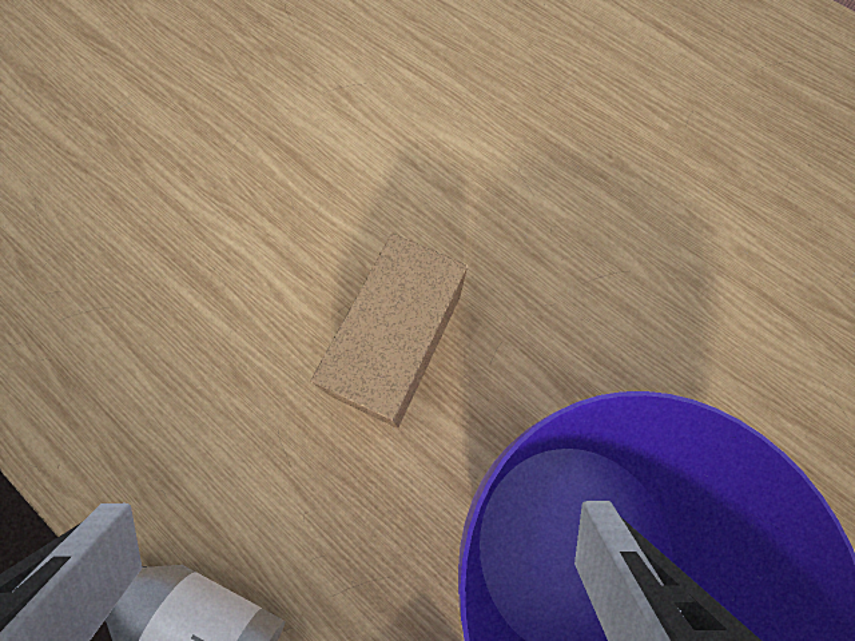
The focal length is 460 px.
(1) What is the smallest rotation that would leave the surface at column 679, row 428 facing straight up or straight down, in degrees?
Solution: 83 deg
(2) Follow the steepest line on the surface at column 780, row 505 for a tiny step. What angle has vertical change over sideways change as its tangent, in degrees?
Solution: 86 deg
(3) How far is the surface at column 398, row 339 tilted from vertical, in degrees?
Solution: 90 deg
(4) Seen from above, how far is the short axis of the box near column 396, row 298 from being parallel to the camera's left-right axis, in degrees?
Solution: 22 deg
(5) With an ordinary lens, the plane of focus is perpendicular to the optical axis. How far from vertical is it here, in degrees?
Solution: 72 deg
